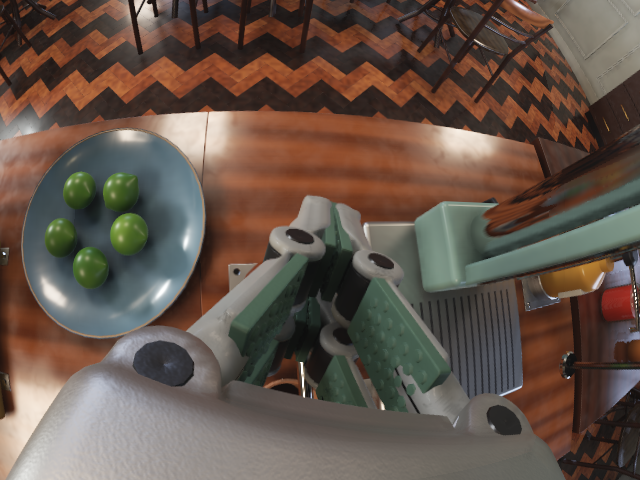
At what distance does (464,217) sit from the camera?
0.992 ft

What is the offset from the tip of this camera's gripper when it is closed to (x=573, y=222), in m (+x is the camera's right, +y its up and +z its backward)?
(0.195, 0.025, -0.055)

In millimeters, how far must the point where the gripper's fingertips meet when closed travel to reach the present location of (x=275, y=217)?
245

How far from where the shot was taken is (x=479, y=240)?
285mm

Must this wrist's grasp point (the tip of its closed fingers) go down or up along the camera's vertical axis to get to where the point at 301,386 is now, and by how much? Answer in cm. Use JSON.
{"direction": "down", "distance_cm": 6.9}

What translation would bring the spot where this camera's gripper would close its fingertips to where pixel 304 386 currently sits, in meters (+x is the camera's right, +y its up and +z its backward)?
(-0.006, -0.068, -0.029)

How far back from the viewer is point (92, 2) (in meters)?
1.419

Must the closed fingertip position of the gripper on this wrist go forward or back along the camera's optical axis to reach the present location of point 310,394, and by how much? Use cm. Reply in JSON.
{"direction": "forward", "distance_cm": 2.9}

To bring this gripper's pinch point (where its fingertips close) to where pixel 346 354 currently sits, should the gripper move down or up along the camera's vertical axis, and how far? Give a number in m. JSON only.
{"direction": "down", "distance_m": 0.025}

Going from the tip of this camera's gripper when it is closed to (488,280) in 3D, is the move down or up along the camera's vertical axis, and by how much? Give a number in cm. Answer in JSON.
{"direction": "down", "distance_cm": 2.5}

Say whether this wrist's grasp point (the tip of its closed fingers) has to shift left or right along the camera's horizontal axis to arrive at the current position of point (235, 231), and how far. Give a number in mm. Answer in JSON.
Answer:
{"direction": "left", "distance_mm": 95}

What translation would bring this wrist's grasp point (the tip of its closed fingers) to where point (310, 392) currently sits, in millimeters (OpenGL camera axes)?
(-3, -72, -30)

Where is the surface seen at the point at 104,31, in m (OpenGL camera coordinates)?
(-1.403, 1.358, -1.373)

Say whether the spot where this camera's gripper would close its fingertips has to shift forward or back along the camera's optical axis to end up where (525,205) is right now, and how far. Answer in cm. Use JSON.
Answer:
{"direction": "forward", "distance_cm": 9.3}

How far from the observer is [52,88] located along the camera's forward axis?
3.985 feet

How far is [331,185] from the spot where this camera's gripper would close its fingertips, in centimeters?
27.5

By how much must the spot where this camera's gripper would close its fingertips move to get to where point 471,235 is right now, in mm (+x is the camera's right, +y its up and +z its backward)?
(158, 16, -167)
